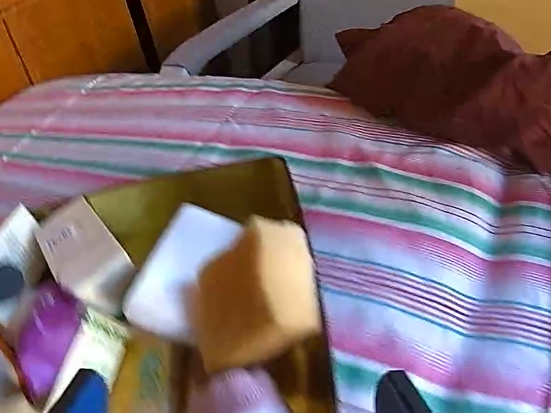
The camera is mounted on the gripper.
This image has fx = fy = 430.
Prompt: in terms of distance from the camera, is the red cloth near [444, 71] farther or closer than the yellow sponge?
Response: Farther.

Prompt: Should the yellow sponge go down or up in the frame in order to reach the red cloth near [444, 71]?
Response: Up.

Prompt: Hey, can you tell me if the yellow sponge is narrower than 2.6 centimeters?
Response: No.

Prompt: To reach the yellow sponge, does the red cloth near [444, 71] need to go left or right, judging by the image?
Response: Left.

